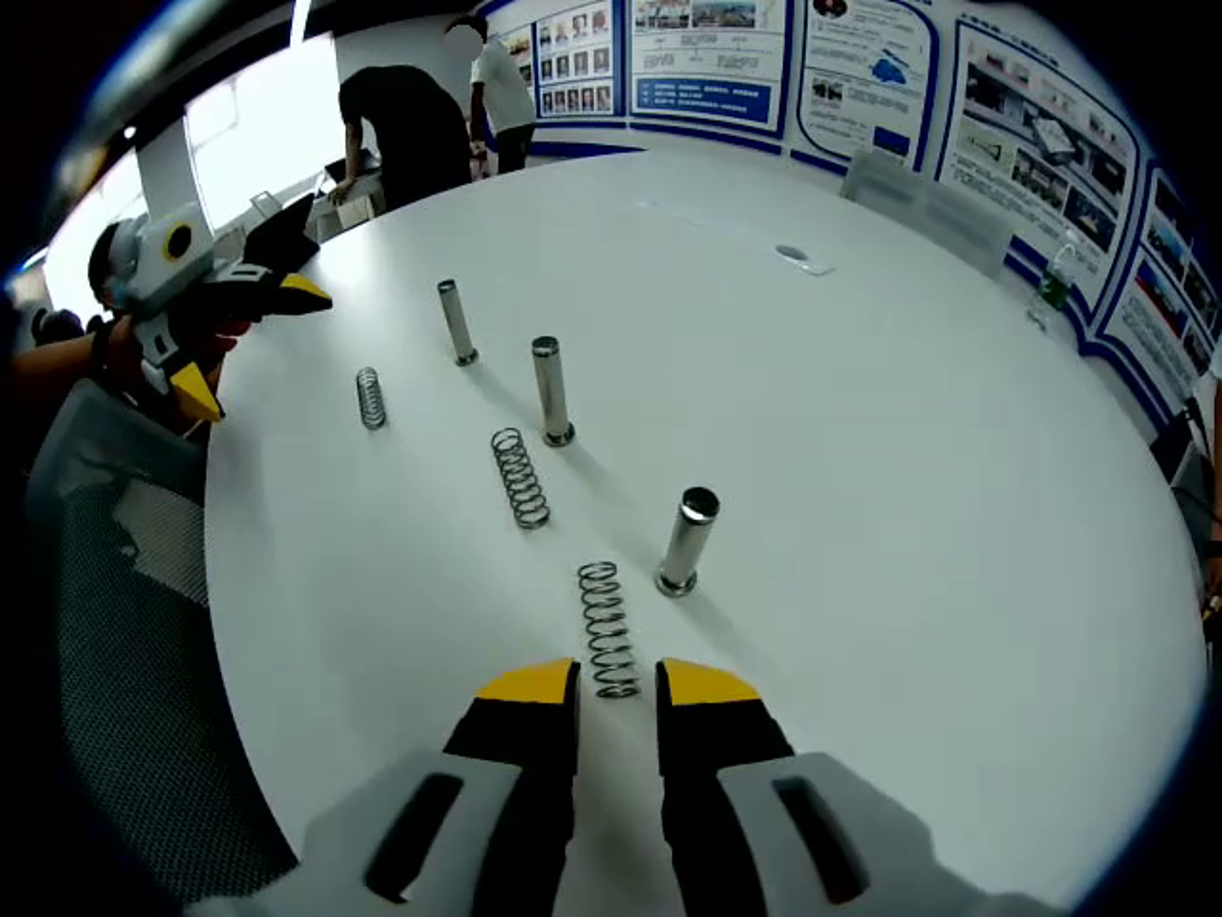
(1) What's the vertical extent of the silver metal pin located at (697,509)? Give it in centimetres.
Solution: 6.0
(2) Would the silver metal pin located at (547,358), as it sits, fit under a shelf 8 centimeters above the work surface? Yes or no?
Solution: yes
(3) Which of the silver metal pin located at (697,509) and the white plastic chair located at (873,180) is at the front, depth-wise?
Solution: silver metal pin
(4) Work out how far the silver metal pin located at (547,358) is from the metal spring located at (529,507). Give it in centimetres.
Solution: 6.7
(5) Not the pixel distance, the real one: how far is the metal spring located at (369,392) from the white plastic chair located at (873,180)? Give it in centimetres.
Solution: 104.0
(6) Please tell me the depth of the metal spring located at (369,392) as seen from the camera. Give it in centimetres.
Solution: 23.1
